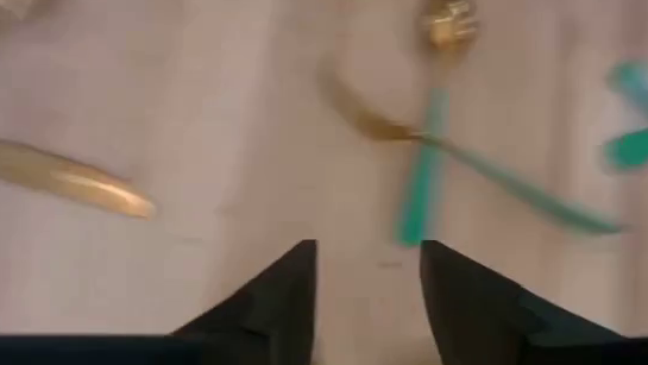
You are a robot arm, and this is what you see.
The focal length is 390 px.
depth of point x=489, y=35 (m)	0.24
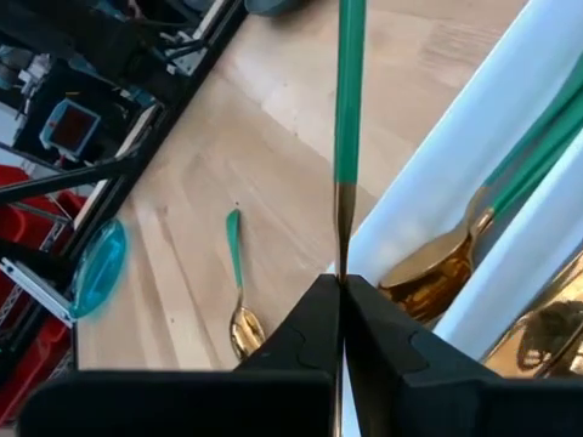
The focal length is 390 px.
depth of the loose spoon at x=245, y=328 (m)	0.31
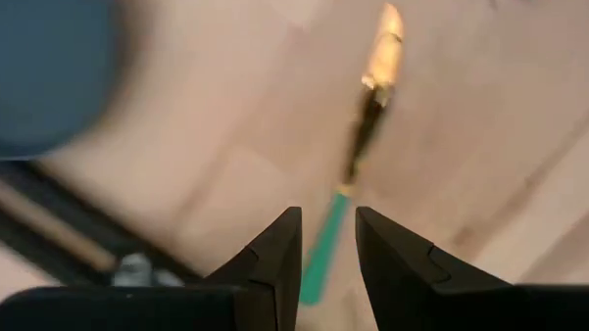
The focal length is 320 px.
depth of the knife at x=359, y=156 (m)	0.23
